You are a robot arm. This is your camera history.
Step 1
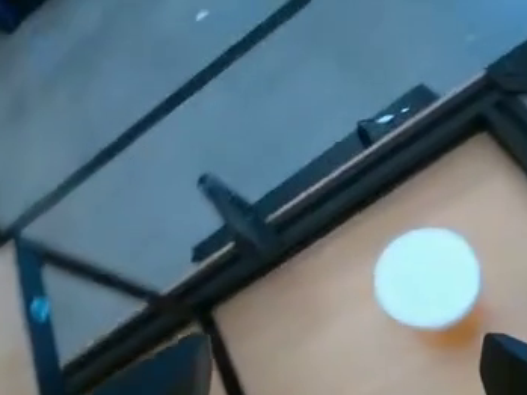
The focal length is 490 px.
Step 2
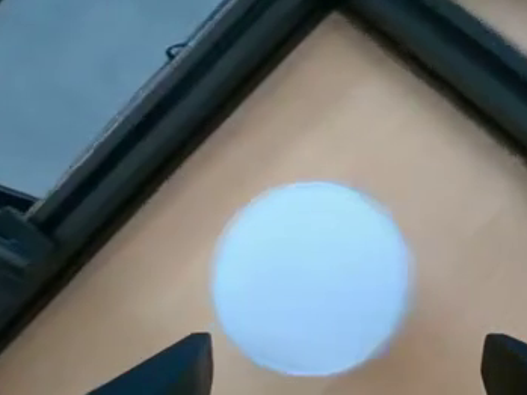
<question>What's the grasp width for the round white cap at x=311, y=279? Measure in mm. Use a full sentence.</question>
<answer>The breadth of the round white cap at x=311, y=279 is about 46 mm.</answer>
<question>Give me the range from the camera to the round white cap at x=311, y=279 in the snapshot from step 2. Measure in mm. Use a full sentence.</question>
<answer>The distance from the camera to the round white cap at x=311, y=279 in the snapshot from step 2 comes out to 109 mm.</answer>
